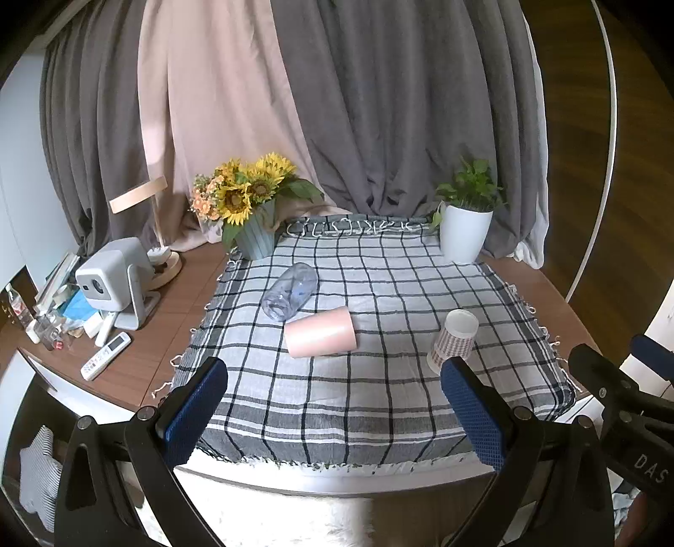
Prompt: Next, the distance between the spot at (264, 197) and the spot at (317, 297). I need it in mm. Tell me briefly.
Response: My estimate is 248 mm.

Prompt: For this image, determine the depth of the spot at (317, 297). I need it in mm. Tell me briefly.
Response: 549 mm or so.

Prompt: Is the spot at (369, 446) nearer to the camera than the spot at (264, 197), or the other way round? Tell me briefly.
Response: Going with the spot at (369, 446).

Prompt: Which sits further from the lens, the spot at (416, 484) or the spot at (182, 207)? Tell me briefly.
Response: It would be the spot at (182, 207).

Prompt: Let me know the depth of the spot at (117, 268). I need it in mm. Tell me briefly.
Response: About 413 mm from the camera.

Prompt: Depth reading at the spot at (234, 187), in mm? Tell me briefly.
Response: Around 500 mm.

